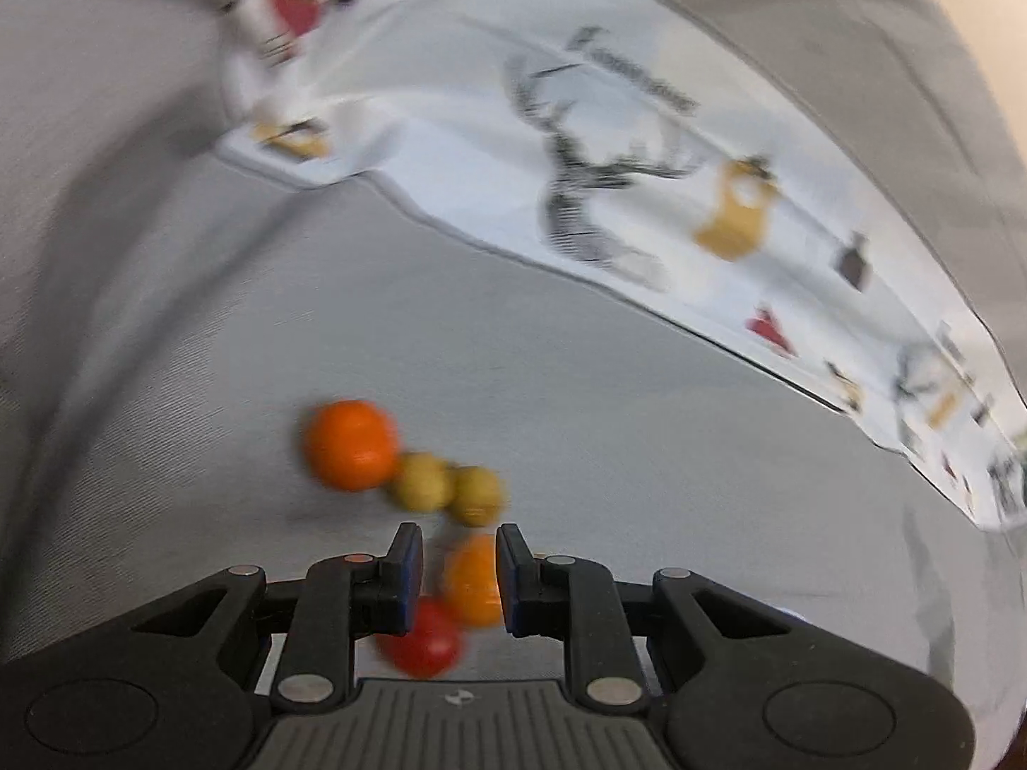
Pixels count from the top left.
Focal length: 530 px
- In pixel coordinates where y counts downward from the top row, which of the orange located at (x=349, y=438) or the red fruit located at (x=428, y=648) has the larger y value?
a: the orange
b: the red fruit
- b: the red fruit
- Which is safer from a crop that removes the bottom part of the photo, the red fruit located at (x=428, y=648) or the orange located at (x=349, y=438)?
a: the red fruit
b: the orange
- b: the orange
